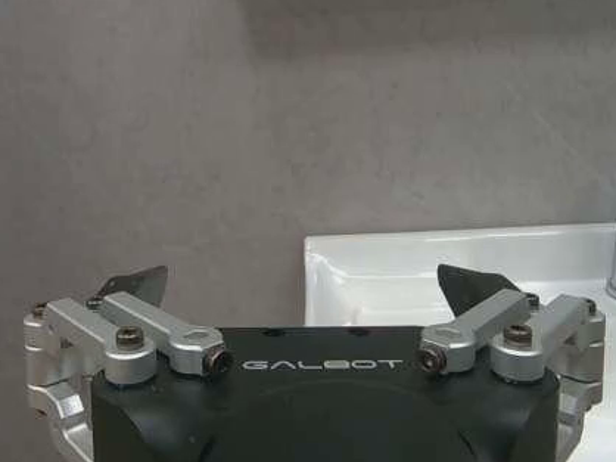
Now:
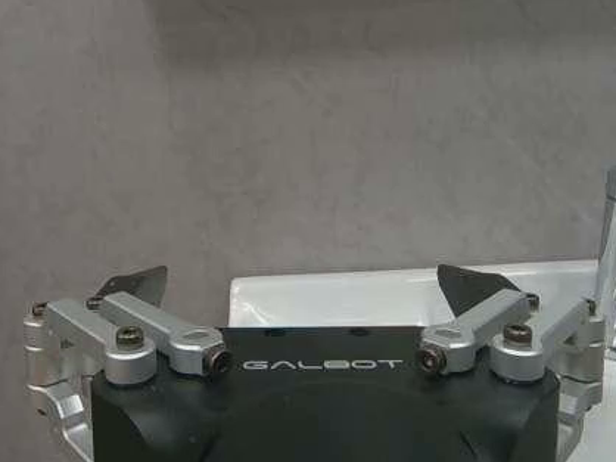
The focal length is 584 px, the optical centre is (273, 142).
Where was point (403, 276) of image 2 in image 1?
[449, 235]
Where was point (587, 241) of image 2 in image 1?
[607, 207]
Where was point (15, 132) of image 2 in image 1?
[123, 112]
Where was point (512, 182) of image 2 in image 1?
[544, 155]
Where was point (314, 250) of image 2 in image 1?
[375, 213]
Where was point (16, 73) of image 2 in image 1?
[127, 62]
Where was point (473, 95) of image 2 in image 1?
[512, 81]
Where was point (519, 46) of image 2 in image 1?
[551, 40]
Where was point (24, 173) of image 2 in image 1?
[130, 147]
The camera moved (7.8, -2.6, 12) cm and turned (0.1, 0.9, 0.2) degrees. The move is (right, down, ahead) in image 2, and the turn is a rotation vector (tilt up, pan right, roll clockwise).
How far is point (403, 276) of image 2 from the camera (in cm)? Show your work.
Match in image 1: (449, 235)
Lens distortion: small
With the camera's turn undone = (449, 235) rotated by (-0.1, -0.9, -0.2) degrees = (439, 235)
Shift in y = 235 - 276 = -41 px
Pixels from centre = 235 - 142 = 93 px
Depth = (focal length * move down - pixels from centre * move ahead) / shift = (584 * (-2.6) - 93 * 12) / (-41) = (-1518.4 - 1116) / (-41) = -2634.4 / (-41) = 64.3 cm
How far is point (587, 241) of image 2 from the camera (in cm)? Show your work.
Match in image 1: (607, 207)
Lens distortion: small
With the camera's turn undone = (607, 207) rotated by (-0.1, -0.9, -0.2) degrees = (595, 206)
Shift in y = 206 - 241 = -35 px
Pixels from centre = 206 - 142 = 64 px
Depth = (focal length * move down - pixels from centre * move ahead) / shift = (584 * (-2.6) - 64 * 12) / (-35) = (-1518.4 - 768) / (-35) = -2286.4 / (-35) = 65.3 cm
